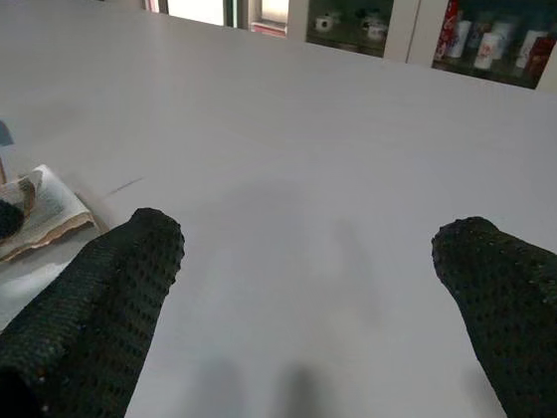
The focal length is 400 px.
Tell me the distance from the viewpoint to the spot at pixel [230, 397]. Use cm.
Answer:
17.5
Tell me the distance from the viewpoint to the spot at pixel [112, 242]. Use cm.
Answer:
7.9
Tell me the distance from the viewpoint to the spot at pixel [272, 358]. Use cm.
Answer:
19.0
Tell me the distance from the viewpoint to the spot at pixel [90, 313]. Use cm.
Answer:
6.3
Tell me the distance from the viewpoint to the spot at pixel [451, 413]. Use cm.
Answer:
17.1
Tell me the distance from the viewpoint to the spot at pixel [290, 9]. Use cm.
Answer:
105.0
